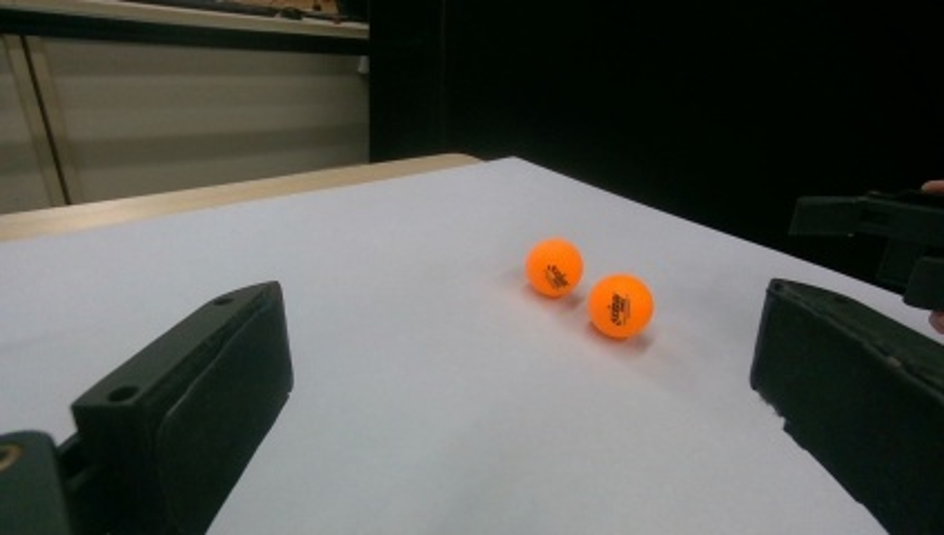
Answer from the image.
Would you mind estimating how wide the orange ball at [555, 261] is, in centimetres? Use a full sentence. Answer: The orange ball at [555, 261] is approximately 3.8 centimeters in width.
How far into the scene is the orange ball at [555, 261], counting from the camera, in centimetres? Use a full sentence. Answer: The orange ball at [555, 261] lies at roughly 32.4 centimeters from the camera.
